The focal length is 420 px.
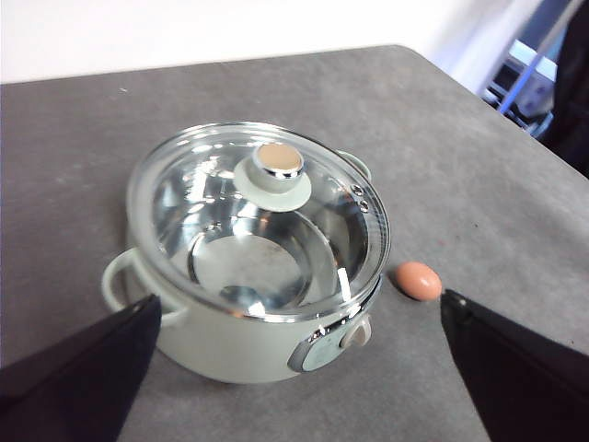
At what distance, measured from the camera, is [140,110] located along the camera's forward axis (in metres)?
0.65

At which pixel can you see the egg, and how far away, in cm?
(420, 280), 51.5 cm

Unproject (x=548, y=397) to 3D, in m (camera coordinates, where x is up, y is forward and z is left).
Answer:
(-0.036, 0.085, -0.050)

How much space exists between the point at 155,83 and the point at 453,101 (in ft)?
2.05

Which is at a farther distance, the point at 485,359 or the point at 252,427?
the point at 252,427

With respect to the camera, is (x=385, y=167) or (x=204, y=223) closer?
(x=204, y=223)

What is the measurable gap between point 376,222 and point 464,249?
0.26 m

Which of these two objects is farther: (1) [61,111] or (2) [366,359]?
(1) [61,111]

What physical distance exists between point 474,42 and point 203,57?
930 millimetres

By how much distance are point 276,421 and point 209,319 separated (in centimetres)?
14.7

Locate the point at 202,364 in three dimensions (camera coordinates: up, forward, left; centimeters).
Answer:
(-12.2, 36.0, 8.5)

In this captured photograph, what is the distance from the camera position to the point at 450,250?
0.61 meters

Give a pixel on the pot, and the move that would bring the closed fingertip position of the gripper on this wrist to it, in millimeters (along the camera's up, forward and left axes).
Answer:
(248, 323), offset (-49, 178, 40)

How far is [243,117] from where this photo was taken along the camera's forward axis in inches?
27.63

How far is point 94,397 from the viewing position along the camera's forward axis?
0.10m

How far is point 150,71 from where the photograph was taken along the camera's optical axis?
2.380 ft

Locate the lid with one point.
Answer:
(263, 221)

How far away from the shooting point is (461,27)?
1213mm

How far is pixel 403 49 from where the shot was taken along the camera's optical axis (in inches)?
42.17

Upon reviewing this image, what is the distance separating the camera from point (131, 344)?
0.362 feet
